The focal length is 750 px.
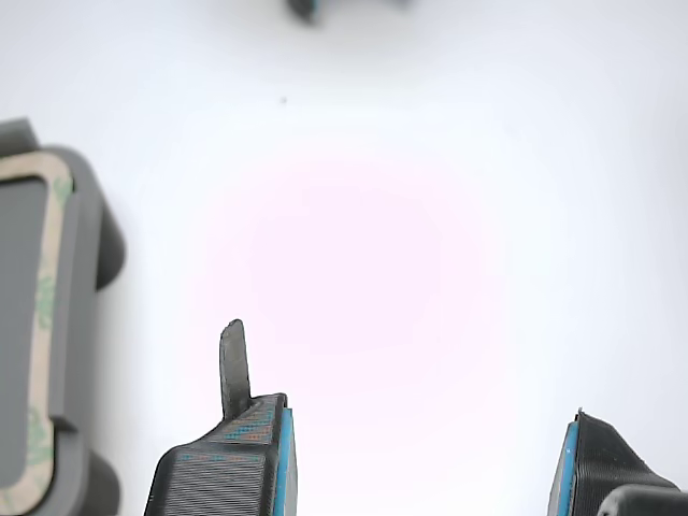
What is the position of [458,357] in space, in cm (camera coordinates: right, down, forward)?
(4.3, 3.5, 31.2)

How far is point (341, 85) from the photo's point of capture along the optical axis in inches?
15.02

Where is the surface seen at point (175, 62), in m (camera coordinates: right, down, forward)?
(-0.101, -0.119, 0.390)

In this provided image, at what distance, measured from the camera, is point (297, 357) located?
1.023ft

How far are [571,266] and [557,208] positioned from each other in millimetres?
32

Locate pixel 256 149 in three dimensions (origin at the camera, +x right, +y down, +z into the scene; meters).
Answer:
(-0.050, -0.062, 0.362)

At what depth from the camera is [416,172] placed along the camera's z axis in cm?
35.6

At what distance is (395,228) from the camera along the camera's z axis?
0.341 meters

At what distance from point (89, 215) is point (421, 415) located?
158 millimetres

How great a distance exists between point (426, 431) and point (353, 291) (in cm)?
7.0

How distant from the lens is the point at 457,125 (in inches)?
14.57

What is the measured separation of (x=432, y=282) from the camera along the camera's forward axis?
329 mm

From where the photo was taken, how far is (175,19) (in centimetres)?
40.7

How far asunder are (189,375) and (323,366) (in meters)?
0.057

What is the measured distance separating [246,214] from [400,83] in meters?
0.112

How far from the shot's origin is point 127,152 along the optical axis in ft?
1.187

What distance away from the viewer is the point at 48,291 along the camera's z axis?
0.848ft

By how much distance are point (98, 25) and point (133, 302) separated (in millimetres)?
197
